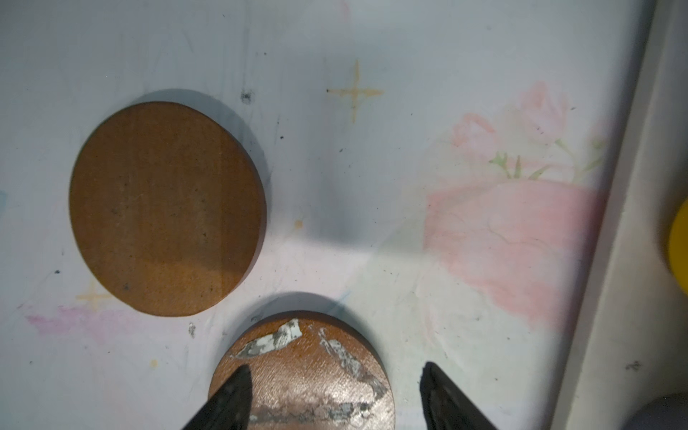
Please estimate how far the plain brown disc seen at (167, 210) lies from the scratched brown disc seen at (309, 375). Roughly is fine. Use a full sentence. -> The distance of the plain brown disc seen at (167, 210) from the scratched brown disc seen at (309, 375) is about 5 inches.
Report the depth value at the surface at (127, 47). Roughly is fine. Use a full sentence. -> The distance between the lens and the surface at (127, 47) is 5 inches.
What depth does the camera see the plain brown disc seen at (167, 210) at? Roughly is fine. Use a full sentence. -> From where the picture was taken, the plain brown disc seen at (167, 210) is about 5 inches away.
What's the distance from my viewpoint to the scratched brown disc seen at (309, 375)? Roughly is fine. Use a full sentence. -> In camera coordinates, the scratched brown disc seen at (309, 375) has a depth of 5 inches.
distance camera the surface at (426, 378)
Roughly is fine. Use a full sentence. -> The camera depth at the surface at (426, 378) is 4 inches.
